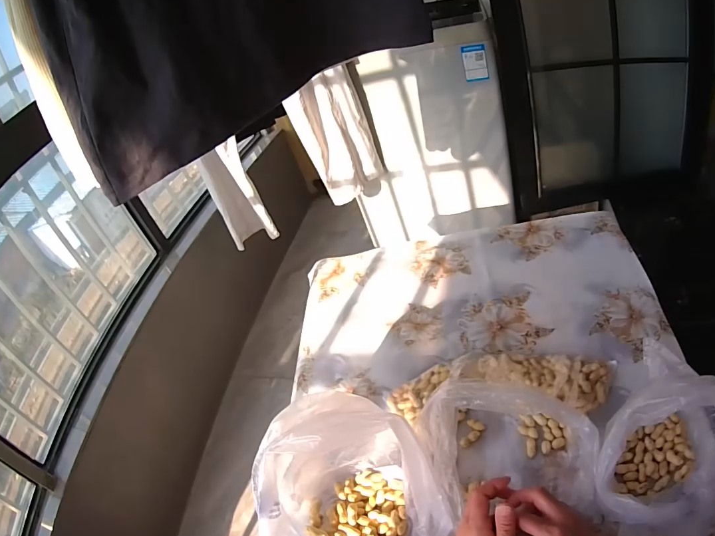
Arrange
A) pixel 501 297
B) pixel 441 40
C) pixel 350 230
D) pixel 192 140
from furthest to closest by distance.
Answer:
1. pixel 350 230
2. pixel 441 40
3. pixel 501 297
4. pixel 192 140

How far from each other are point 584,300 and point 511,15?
86.1 cm

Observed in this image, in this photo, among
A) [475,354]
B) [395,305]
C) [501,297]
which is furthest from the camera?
[395,305]

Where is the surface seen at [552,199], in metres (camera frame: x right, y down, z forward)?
(0.679, -0.256, 1.309)

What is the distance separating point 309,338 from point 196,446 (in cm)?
85.1

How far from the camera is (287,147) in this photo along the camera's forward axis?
200.7 cm

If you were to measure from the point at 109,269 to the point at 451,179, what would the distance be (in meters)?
1.602

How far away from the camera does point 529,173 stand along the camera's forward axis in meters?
1.256

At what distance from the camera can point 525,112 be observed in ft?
3.643

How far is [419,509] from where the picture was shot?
387mm

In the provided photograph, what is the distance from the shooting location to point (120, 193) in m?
0.359

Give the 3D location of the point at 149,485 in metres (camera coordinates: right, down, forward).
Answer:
(-0.669, 0.635, 1.004)

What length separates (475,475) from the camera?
0.434 metres

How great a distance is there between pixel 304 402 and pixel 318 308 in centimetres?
32.9

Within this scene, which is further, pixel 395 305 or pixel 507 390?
pixel 395 305

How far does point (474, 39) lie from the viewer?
951 millimetres

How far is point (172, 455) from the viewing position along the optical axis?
1121 millimetres

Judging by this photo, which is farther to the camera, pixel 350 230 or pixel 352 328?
pixel 350 230

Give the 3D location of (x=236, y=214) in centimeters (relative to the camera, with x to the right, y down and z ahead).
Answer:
(-34.4, -15.5, 111.7)

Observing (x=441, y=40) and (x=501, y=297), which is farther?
(x=441, y=40)

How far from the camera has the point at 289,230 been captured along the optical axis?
200.6 centimetres

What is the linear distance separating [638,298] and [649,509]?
35.7 centimetres

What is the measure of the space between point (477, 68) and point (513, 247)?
0.611 metres
